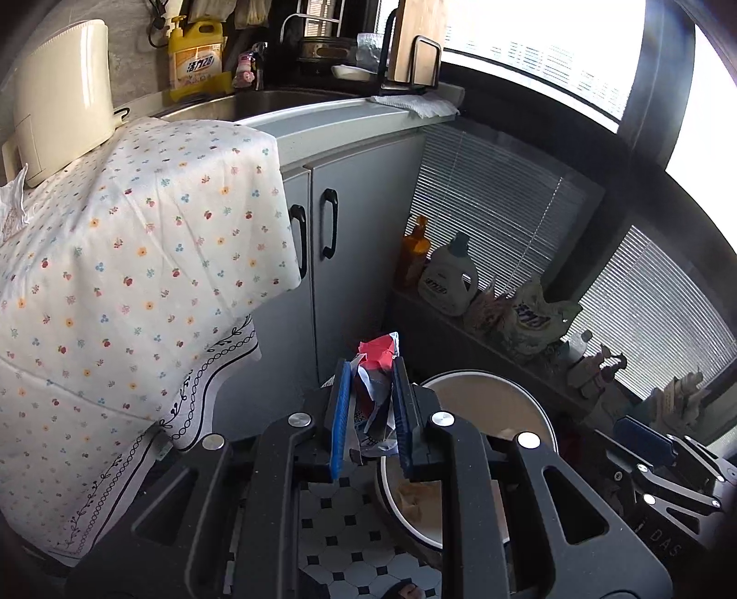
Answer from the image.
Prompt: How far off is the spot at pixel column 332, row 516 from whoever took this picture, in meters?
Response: Around 0.700 meters.

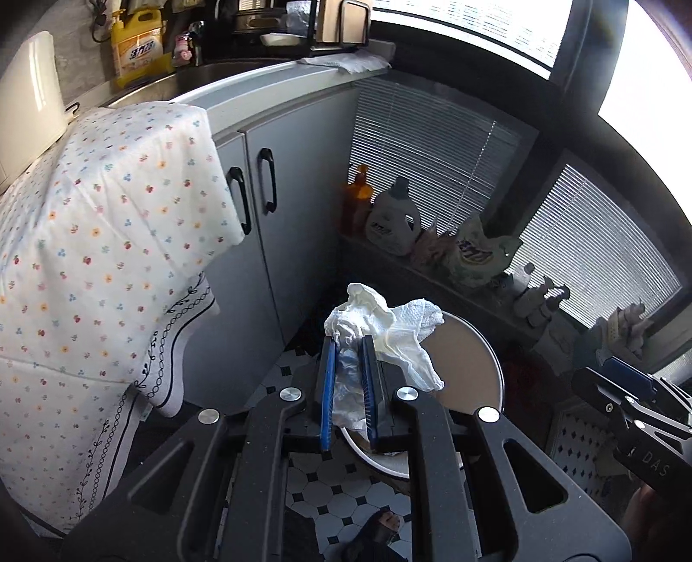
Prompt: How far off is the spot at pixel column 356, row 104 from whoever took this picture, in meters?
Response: Around 0.495 meters.

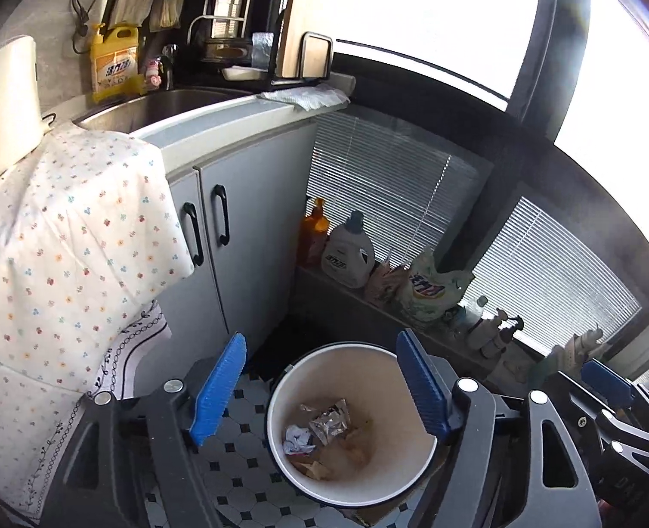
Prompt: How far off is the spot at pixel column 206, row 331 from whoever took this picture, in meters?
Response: Around 0.550 meters.

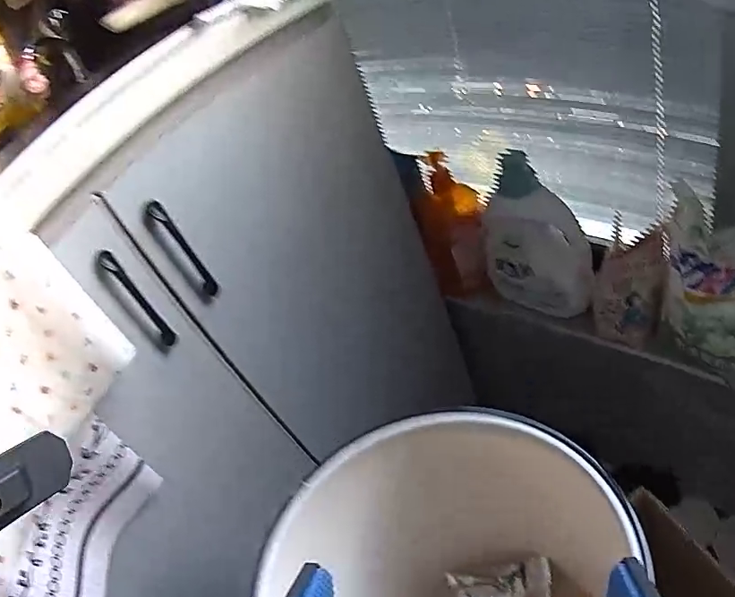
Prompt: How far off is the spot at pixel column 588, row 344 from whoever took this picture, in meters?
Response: Around 0.739 meters.

